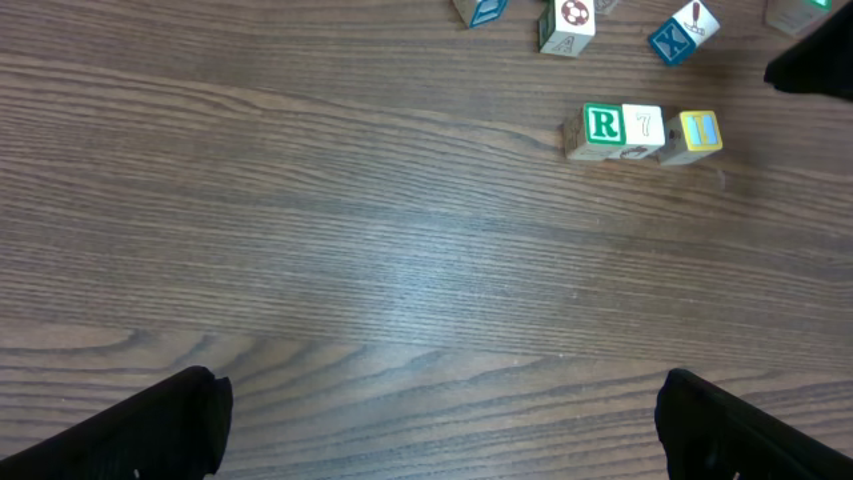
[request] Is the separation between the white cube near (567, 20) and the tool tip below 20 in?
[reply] yes
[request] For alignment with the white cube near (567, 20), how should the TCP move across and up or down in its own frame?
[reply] right 3.9 in, up 3.1 in
